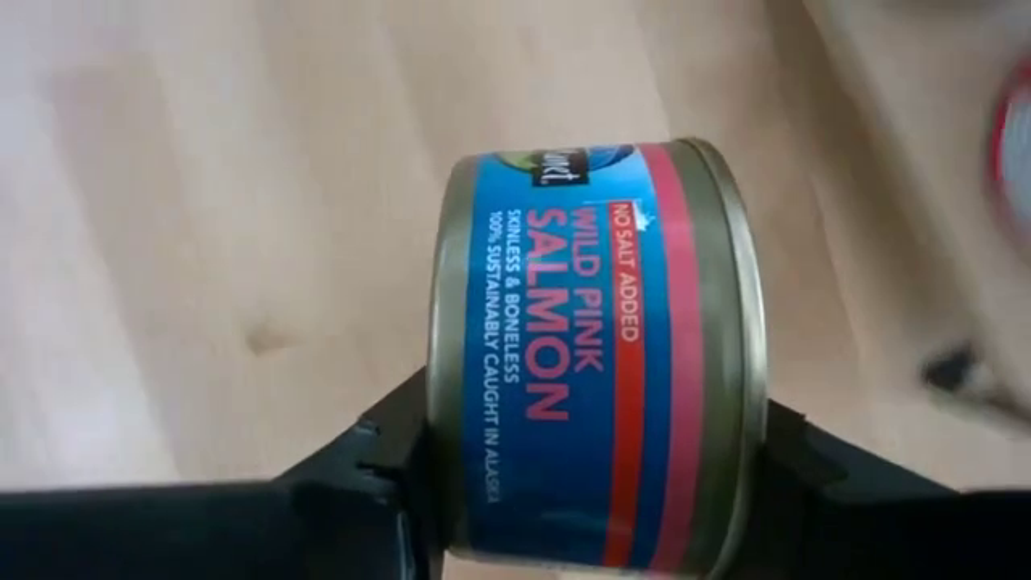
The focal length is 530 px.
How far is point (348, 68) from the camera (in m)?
0.202
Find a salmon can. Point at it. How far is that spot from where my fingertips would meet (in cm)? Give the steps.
Where the fingertips would meet: at (562, 380), depth: about 10.9 cm
Salmon can: at (596, 368), depth: about 6.9 cm
Ahead = object depth - fingertip depth = 6.9 - 10.9 = -4.0 cm
Right of the fingertips: about 0.1 cm
Down from the fingertips: about -0.8 cm
Distance = sqrt(ahead^2 + right^2 + down^2) = sqrt((-4.0)^2 + 0.1^2 + (-0.8)^2) = 4.1 cm
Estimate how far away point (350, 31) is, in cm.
20.1
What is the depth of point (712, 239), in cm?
7.3
